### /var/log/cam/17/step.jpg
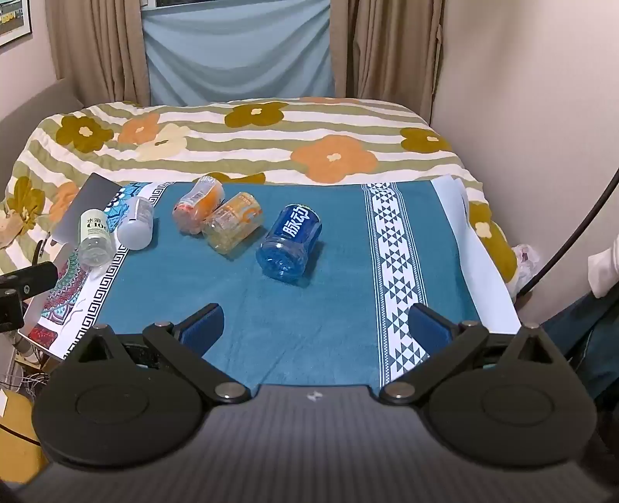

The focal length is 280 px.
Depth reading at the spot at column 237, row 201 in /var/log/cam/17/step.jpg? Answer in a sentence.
The depth of the spot at column 237, row 201 in /var/log/cam/17/step.jpg is 39.3 centimeters.
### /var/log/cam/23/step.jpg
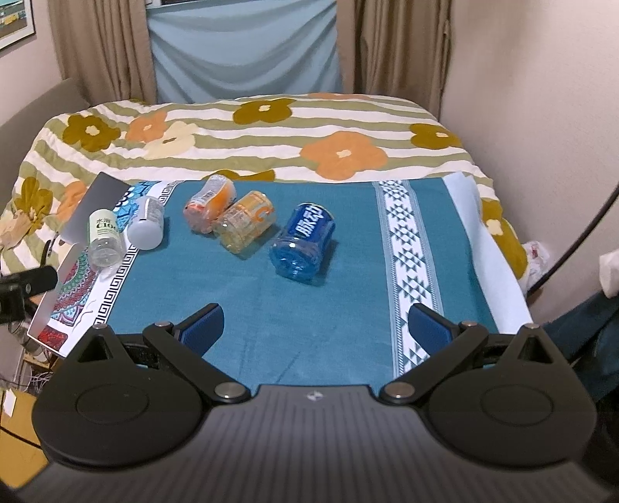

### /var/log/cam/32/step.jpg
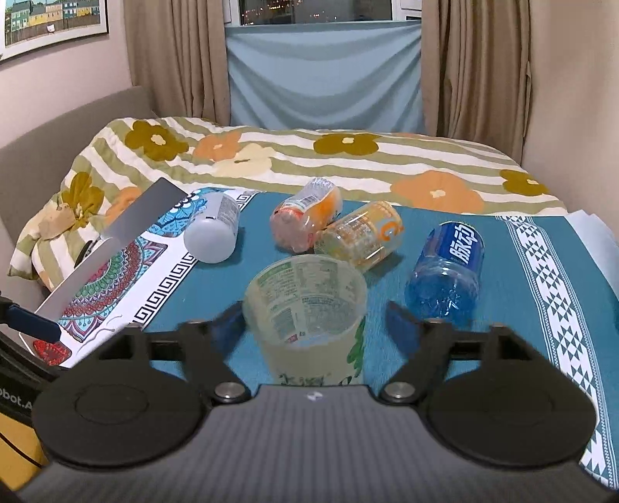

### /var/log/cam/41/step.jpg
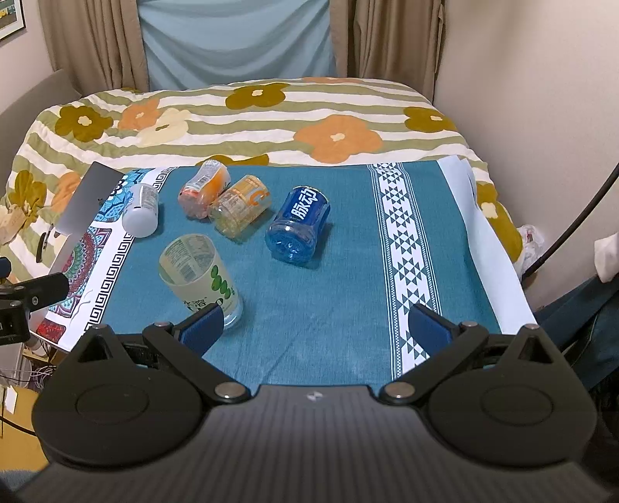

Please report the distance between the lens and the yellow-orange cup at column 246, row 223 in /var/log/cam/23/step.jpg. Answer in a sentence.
Relative to the camera, the yellow-orange cup at column 246, row 223 in /var/log/cam/23/step.jpg sits at a depth of 37.7 centimeters.
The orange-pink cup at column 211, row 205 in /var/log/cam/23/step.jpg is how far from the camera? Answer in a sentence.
Relative to the camera, the orange-pink cup at column 211, row 205 in /var/log/cam/23/step.jpg sits at a depth of 40.4 centimeters.
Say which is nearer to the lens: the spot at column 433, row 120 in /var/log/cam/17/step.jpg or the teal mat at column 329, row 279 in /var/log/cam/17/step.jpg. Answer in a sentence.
Between the spot at column 433, row 120 in /var/log/cam/17/step.jpg and the teal mat at column 329, row 279 in /var/log/cam/17/step.jpg, the one that comes first in depth is the teal mat at column 329, row 279 in /var/log/cam/17/step.jpg.
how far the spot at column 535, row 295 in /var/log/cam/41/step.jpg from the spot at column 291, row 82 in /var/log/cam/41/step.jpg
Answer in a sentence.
The estimated distance from the spot at column 291, row 82 in /var/log/cam/41/step.jpg to the spot at column 535, row 295 in /var/log/cam/41/step.jpg is 126.7 centimeters.
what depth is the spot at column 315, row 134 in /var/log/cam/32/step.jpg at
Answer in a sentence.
The spot at column 315, row 134 in /var/log/cam/32/step.jpg appears at a camera distance of 117.7 centimeters.
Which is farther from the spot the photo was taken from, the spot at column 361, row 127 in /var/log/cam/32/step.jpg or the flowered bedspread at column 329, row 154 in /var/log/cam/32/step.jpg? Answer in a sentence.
Of the pair the spot at column 361, row 127 in /var/log/cam/32/step.jpg and the flowered bedspread at column 329, row 154 in /var/log/cam/32/step.jpg, the one farther out is the spot at column 361, row 127 in /var/log/cam/32/step.jpg.
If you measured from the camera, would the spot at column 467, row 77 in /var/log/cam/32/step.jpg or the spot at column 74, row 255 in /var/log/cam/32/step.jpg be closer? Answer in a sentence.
Between the spot at column 467, row 77 in /var/log/cam/32/step.jpg and the spot at column 74, row 255 in /var/log/cam/32/step.jpg, the one closer to the camera is the spot at column 74, row 255 in /var/log/cam/32/step.jpg.
